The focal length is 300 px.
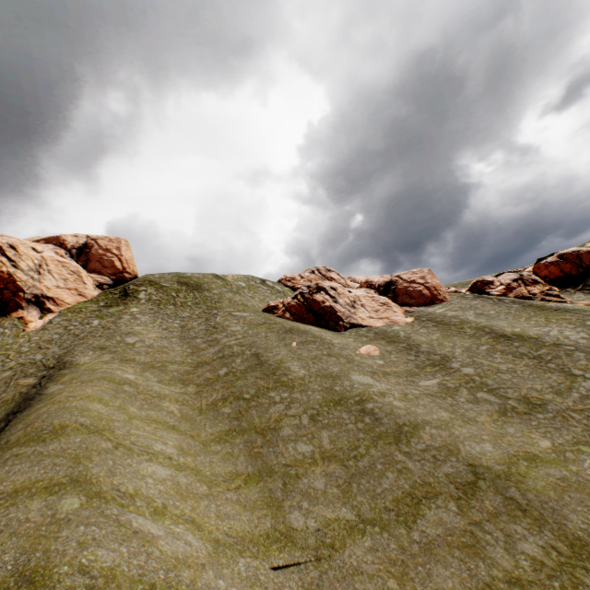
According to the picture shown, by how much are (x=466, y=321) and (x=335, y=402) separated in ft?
68.1

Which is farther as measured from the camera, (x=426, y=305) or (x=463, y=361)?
(x=426, y=305)

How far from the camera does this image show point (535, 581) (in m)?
9.52

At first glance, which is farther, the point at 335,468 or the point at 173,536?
the point at 335,468

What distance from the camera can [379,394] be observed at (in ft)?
63.4

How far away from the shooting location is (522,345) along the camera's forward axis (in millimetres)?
24672

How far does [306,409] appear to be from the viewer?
18.0 metres

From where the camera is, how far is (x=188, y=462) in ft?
44.3

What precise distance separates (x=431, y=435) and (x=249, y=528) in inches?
397

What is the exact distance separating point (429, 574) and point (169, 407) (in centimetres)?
1456

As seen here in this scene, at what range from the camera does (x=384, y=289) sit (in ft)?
140

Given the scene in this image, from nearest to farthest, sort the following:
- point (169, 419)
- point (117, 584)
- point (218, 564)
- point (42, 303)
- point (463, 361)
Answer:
point (117, 584)
point (218, 564)
point (169, 419)
point (463, 361)
point (42, 303)

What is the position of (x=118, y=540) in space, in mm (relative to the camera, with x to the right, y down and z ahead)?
(-4797, 6676, 8016)

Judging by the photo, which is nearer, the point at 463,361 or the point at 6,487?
the point at 6,487

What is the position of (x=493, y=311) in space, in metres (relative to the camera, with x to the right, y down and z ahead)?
(22.20, 1.80, 32.97)

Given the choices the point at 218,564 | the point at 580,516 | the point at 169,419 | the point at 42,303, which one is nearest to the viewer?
the point at 218,564

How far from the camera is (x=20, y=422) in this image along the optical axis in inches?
549

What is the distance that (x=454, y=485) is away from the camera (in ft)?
41.9

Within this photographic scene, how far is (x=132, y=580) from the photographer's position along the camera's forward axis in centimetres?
723

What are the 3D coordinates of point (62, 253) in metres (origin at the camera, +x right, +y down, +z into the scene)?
(-33.26, -5.86, 42.16)

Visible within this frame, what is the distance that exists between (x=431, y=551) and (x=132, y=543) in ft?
32.4

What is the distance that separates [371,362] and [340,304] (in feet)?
42.4

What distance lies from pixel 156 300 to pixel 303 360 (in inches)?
1002
